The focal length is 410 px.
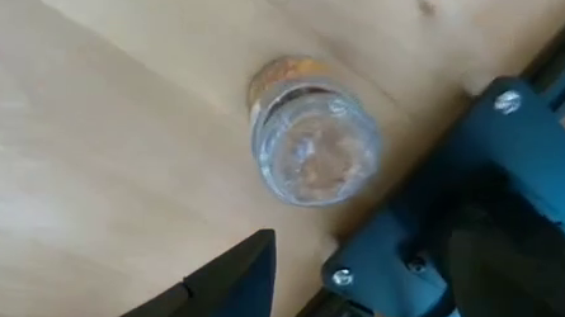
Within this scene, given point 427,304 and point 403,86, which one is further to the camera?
point 427,304

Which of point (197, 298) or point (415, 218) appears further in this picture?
point (415, 218)

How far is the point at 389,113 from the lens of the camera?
18.3cm

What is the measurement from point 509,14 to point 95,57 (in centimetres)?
16.6

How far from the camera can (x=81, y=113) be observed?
167 mm

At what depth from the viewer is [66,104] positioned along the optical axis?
0.164m

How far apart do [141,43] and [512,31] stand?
0.499ft

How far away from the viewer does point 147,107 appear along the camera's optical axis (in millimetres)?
168

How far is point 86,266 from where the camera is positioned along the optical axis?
0.653 feet

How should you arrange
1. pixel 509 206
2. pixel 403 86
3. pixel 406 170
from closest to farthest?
pixel 509 206
pixel 403 86
pixel 406 170

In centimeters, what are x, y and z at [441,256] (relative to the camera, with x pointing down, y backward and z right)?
(4.3, -17.1, 6.9)

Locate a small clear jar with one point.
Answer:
[311,143]

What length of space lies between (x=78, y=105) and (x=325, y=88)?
0.314 feet

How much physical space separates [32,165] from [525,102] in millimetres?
199

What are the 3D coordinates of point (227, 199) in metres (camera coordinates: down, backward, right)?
(0.019, -0.193, -0.024)

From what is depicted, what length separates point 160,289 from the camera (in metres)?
0.211

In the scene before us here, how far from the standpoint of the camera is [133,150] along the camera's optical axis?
0.176 metres

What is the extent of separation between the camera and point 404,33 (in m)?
0.167
